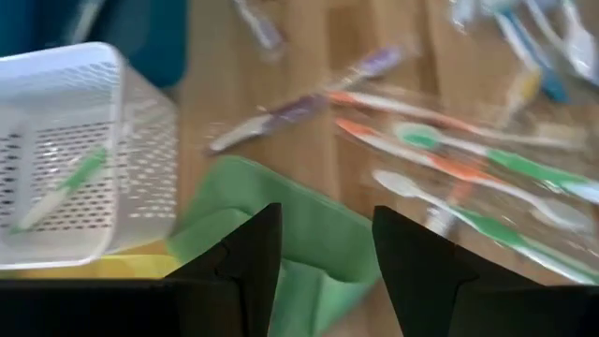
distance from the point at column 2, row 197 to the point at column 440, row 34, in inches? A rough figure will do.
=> 17
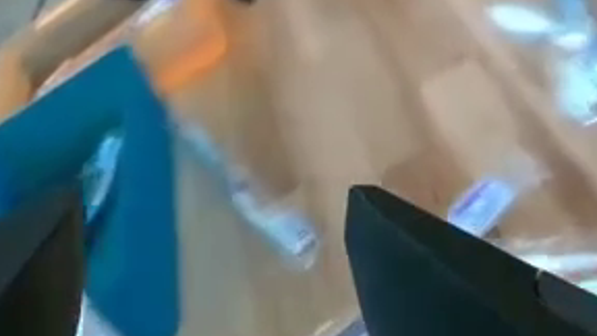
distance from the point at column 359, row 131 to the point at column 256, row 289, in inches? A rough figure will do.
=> 5
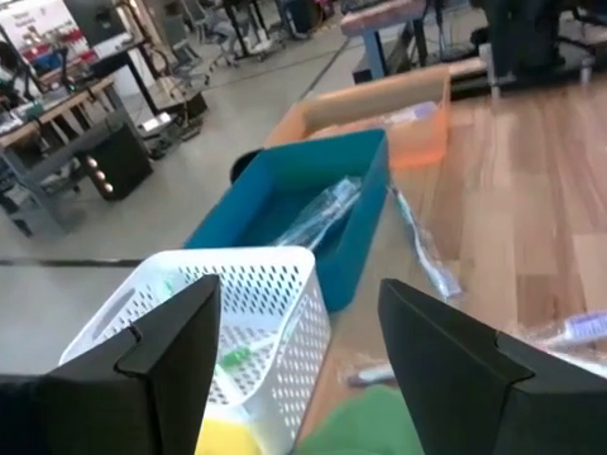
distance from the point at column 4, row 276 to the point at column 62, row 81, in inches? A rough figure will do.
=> 68
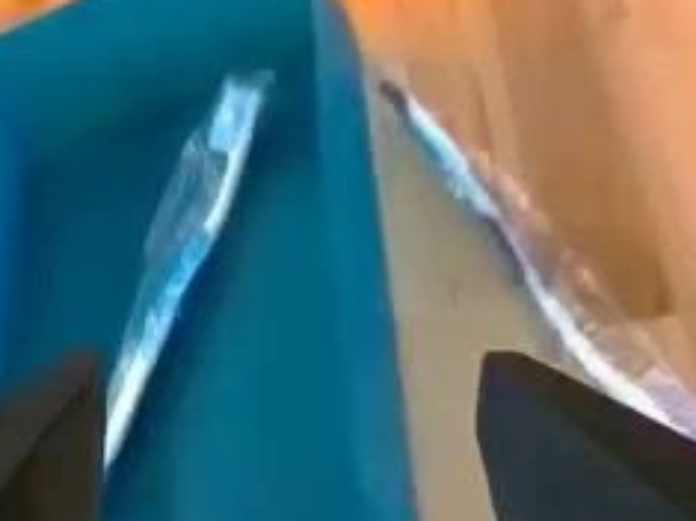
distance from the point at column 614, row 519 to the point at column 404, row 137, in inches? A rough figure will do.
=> 12
